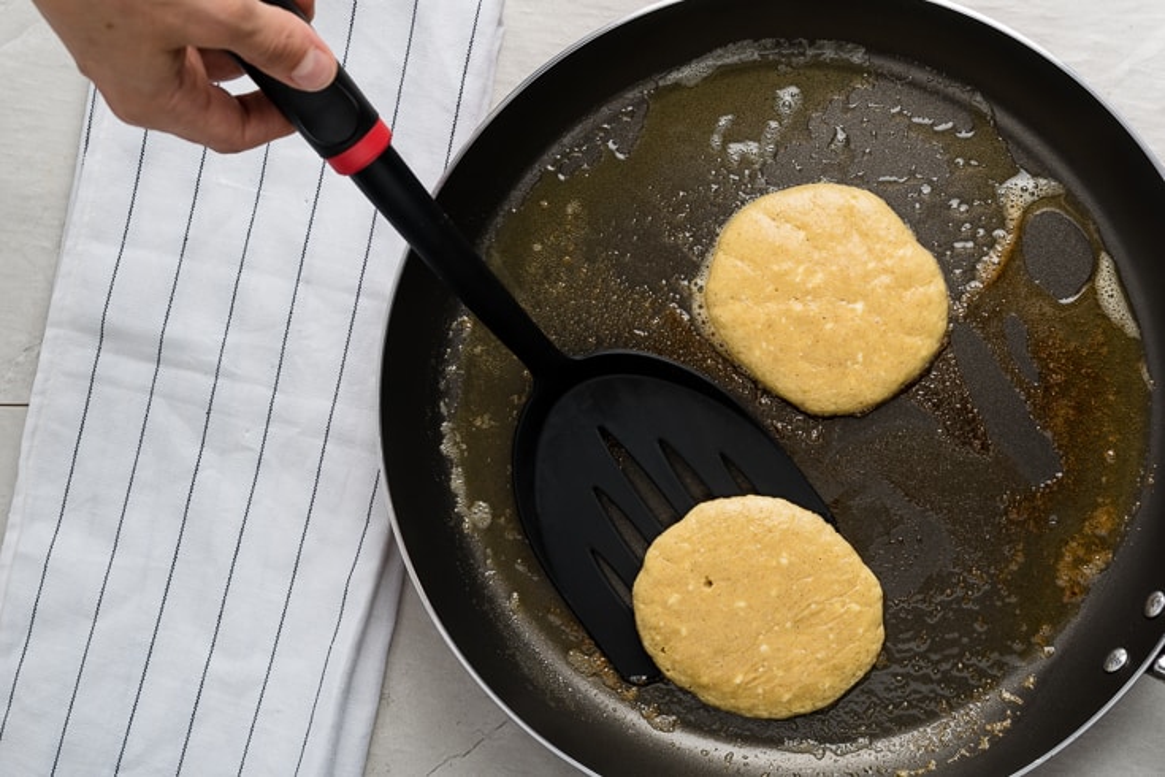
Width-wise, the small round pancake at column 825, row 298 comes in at 8.6 cm.
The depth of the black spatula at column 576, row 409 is 56.5 cm.
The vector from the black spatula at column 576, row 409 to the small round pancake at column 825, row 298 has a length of 9.6 cm.
